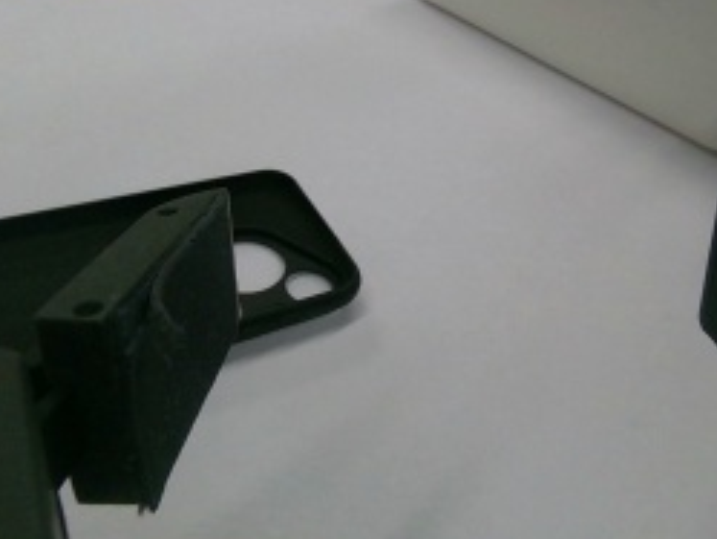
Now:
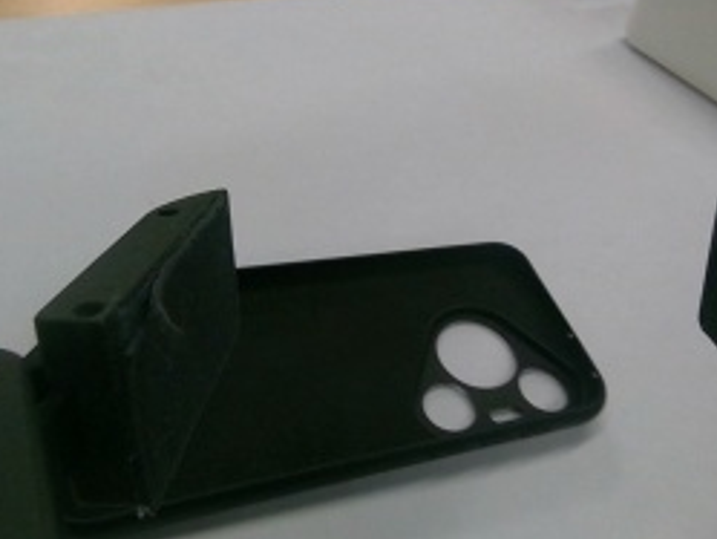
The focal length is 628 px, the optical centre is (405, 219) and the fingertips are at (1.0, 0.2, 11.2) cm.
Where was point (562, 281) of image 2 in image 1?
[334, 198]
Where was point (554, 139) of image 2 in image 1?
[340, 83]
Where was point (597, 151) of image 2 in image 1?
[381, 89]
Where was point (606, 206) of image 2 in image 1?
[384, 133]
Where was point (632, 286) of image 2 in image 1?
[401, 196]
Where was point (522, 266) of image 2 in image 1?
[292, 188]
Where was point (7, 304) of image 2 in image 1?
out of view
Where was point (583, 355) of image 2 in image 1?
[344, 255]
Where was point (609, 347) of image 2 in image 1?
[374, 247]
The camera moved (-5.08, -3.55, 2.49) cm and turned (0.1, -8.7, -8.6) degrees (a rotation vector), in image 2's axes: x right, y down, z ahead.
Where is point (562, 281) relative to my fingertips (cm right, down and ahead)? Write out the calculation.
In image 1: (334, 198)
Lens distortion: small
With the camera's turn undone = (334, 198) rotated by (-0.1, 8.7, 8.6) degrees = (433, 196)
Shift in x = 433 - 562 = -129 px
Pixels from centre = 433 - 405 = 28 px
Depth = (focal length · move right - pixels from centre · move ahead) / shift = (628 · (-5.08) - 28 · 2.49) / (-129) = (-3190.24 - 69.72) / (-129) = -3259.96 / (-129) = 25.3 cm
Right of the camera = (x - centre x) · depth / focal length = (562 - 405) · 25.3 / 628 = 6.3 cm
Down from the camera = (y - centre y) · depth / focal length = (281 - 219) · 25.3 / 628 = 2.5 cm
Offset = (right, down, depth) - fingertips = (6.3, 2.5, 25.3) - (1.0, 0.2, 11.2) = (5.3, 2.3, 14.1) cm
If I closed now, would that point be between the fingertips? no
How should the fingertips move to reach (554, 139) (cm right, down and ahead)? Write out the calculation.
In image 1: (340, 83)
Lens distortion: small
With the camera's turn undone = (340, 83) rotated by (-0.1, 8.7, 8.6) degrees = (456, 83)
Shift in x = 456 - 554 = -98 px
Pixels from centre = 456 - 405 = 51 px
Depth = (focal length · move right - pixels from centre · move ahead) / shift = (628 · (-5.08) - 51 · 2.49) / (-98) = (-3190.24 - 126.99) / (-98) = -3317.23 / (-98) = 33.8 cm
Right of the camera = (x - centre x) · depth / focal length = (554 - 405) · 33.8 / 628 = 8.0 cm
Down from the camera = (y - centre y) · depth / focal length = (139 - 219) · 33.8 / 628 = -4.3 cm
Offset = (right, down, depth) - fingertips = (8.0, -4.3, 33.8) - (1.0, 0.2, 11.2) = (7.0, -4.5, 22.6) cm
If I closed now, would that point be between the fingertips? no
